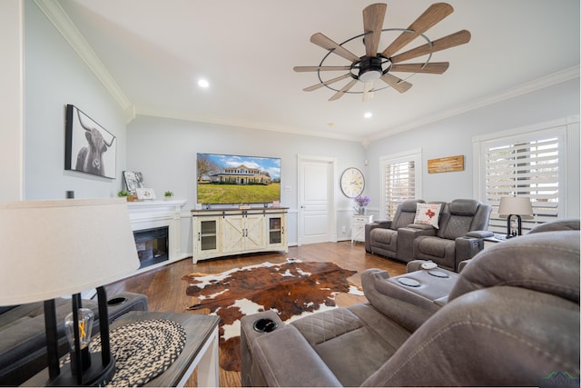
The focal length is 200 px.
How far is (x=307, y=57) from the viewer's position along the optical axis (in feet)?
7.45

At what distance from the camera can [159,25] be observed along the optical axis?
73.0 inches

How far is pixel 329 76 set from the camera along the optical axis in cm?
262

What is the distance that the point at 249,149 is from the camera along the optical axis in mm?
4254

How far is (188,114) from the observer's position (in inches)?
148

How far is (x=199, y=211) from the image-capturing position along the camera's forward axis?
11.5ft

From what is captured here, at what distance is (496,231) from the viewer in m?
3.18

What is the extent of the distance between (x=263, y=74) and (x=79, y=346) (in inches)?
109

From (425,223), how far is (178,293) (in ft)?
12.7

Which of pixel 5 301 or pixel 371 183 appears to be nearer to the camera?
pixel 5 301

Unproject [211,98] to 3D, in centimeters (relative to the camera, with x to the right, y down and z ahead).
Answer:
(-124, -149, 318)

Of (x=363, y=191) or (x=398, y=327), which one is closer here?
(x=398, y=327)

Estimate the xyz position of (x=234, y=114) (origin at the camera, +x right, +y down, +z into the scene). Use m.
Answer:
(-1.05, -1.48, 3.82)

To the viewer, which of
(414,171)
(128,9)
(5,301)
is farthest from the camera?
(414,171)

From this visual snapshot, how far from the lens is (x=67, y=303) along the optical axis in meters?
1.16

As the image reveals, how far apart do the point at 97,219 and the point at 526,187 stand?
176 inches

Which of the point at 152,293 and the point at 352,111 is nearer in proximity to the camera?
the point at 152,293

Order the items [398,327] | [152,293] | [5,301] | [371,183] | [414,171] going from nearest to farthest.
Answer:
[5,301]
[398,327]
[152,293]
[414,171]
[371,183]

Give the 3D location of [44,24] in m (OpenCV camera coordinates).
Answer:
(-1.94, -1.34, 1.60)

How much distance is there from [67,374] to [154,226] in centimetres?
296

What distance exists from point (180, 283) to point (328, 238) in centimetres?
336

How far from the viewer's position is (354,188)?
5219 mm

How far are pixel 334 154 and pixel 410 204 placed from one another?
2.01 meters
